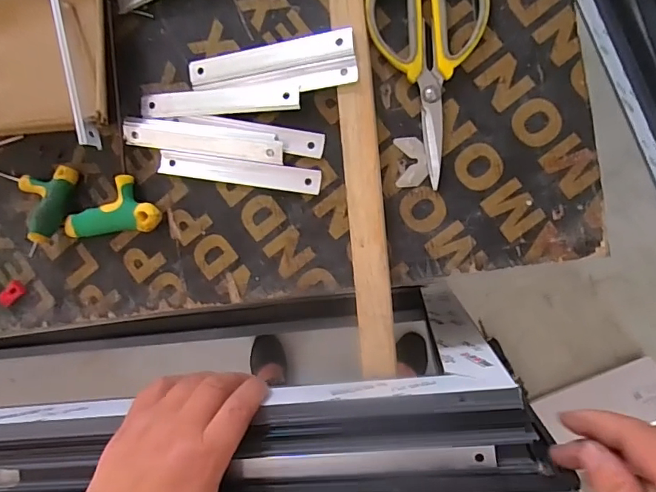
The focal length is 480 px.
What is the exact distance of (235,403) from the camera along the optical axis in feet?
1.039

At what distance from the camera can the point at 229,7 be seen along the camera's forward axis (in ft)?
1.284

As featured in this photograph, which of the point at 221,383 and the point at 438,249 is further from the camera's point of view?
the point at 438,249

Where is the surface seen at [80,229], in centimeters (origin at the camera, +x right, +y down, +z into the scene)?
(-20.9, -1.4, 40.5)

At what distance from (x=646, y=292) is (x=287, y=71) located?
1.157 meters

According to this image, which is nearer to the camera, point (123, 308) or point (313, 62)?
point (313, 62)

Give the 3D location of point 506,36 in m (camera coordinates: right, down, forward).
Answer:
(0.135, -0.159, 0.361)

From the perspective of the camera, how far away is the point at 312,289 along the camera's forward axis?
389mm

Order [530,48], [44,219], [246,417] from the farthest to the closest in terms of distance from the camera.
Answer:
[44,219], [530,48], [246,417]

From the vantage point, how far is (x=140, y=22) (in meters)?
0.406

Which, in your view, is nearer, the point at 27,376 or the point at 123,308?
the point at 123,308

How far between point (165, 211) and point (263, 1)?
0.623 feet

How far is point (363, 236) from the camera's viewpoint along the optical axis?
364 millimetres

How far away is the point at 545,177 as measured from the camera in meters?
0.361

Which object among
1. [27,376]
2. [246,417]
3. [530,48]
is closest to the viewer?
[246,417]

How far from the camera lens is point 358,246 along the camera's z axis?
36.5cm

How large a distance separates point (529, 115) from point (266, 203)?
21.5 centimetres

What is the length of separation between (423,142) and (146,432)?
0.286m

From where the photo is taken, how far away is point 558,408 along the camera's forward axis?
45.01 inches

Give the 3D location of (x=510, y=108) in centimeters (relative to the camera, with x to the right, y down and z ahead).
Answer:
(13.8, -10.4, 36.3)

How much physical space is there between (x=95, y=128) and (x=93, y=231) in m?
0.086

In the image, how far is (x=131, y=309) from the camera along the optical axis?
0.412 m

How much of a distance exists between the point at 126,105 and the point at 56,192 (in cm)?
9.4
